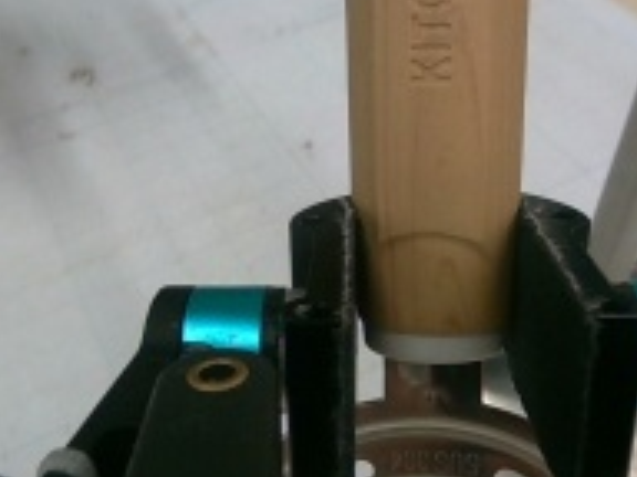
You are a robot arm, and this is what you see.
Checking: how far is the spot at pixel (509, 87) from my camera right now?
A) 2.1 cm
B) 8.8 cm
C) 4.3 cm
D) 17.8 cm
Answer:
B) 8.8 cm
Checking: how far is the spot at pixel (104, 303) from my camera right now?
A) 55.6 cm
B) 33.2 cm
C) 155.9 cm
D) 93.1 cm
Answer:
B) 33.2 cm
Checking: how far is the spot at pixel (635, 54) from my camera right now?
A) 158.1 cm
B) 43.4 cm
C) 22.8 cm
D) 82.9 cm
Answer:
B) 43.4 cm
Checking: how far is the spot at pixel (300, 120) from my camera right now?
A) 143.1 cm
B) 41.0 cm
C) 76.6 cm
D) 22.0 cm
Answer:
B) 41.0 cm
